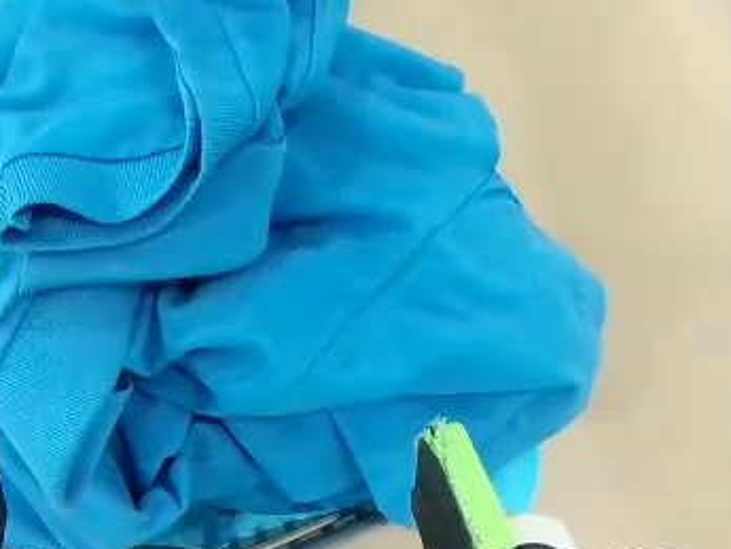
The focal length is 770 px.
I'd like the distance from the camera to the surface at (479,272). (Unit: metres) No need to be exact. about 0.30 metres
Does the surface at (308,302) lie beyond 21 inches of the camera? no
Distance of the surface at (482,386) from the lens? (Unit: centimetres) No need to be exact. about 29 centimetres
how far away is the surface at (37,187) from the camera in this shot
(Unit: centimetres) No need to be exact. about 23 centimetres
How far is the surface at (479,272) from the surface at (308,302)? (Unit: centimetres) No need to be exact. about 7 centimetres
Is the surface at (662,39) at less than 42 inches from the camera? yes
